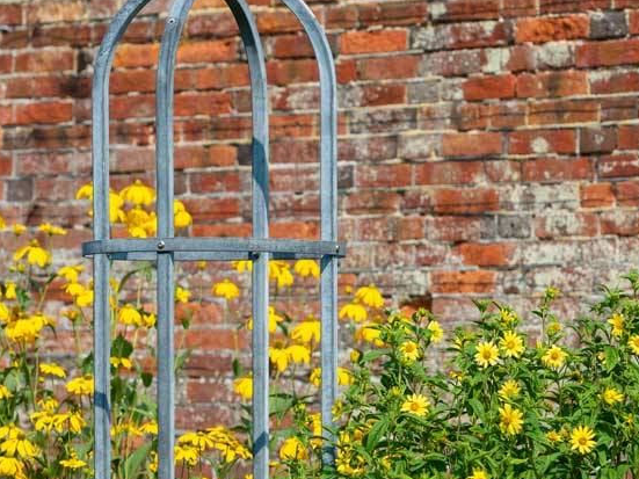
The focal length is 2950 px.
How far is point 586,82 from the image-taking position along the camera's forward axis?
9.53 meters

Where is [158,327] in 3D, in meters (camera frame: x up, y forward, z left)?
(-0.20, 6.57, 0.36)

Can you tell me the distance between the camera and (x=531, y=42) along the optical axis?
31.6 feet

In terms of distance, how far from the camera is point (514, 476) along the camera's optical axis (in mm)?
6324

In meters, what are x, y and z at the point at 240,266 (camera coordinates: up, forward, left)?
(-0.09, 10.14, 0.27)

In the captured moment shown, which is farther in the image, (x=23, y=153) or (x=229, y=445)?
(x=23, y=153)

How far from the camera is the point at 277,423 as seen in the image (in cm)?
829

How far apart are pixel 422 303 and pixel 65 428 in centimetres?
211

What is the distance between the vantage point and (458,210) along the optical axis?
976cm

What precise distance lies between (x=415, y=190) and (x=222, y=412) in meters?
1.05

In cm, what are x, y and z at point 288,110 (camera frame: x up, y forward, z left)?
(44, 1016, 11)

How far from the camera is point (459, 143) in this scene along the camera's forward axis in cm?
978

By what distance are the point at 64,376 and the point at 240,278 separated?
146cm

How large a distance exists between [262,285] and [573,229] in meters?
2.96

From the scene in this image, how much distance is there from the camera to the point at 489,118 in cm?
972

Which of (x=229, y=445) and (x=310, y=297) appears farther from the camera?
(x=310, y=297)

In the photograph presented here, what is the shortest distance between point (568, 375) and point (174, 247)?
1087 millimetres

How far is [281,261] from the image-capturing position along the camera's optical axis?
9110mm

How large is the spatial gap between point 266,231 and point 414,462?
2.51ft

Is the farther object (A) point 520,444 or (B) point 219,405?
(B) point 219,405

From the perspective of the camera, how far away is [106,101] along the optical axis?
682 centimetres
